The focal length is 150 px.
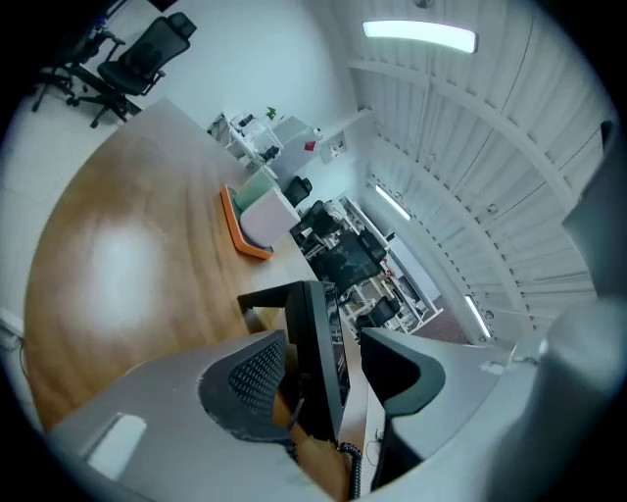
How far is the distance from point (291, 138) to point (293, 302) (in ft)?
6.57

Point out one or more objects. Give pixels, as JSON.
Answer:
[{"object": "cord", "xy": [355, 473]}]

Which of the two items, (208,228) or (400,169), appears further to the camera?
(400,169)

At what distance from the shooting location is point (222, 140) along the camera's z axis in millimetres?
1288

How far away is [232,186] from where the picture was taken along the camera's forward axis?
339mm

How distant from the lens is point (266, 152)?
1128 mm

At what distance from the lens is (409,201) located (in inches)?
113.79

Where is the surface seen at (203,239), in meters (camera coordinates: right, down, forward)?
(-0.141, -0.016, 0.160)

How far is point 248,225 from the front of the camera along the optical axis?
232mm

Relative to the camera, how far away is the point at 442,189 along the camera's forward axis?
1759mm

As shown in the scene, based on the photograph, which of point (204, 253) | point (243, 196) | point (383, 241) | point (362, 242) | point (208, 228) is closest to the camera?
point (204, 253)

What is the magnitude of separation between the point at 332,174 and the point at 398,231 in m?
2.11

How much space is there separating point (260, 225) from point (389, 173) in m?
3.59

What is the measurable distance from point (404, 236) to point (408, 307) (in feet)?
5.49

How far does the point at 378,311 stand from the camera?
6.667 feet

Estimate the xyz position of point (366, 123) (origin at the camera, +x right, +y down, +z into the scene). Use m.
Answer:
(0.917, -2.296, 2.056)

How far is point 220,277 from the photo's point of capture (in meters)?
0.15

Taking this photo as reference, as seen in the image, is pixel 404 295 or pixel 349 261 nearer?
pixel 349 261
